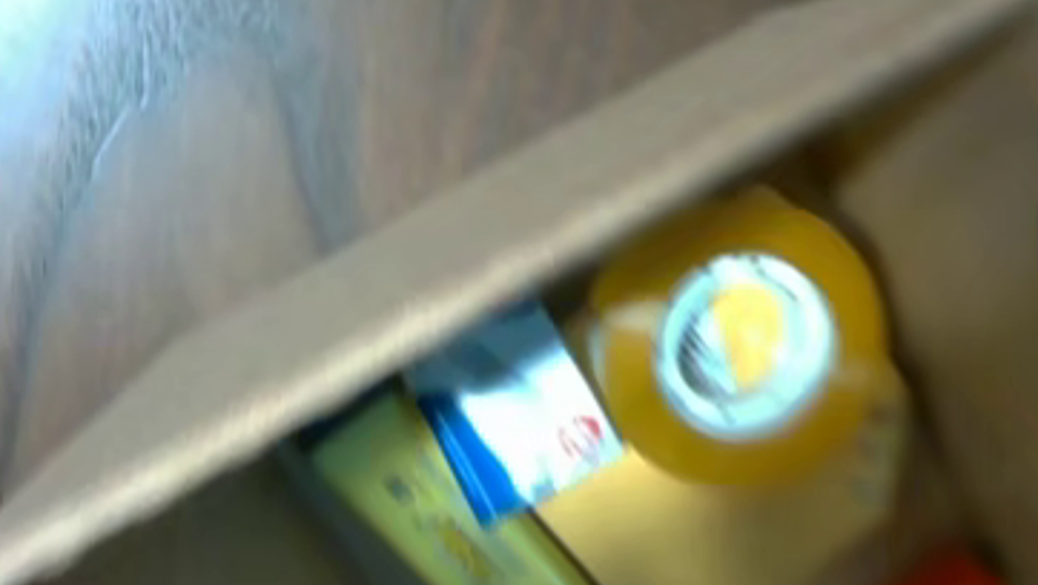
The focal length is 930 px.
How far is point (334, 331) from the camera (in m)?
0.108
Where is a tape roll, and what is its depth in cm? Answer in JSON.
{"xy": [744, 374], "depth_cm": 18.2}
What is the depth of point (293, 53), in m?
0.174
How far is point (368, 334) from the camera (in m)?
0.098
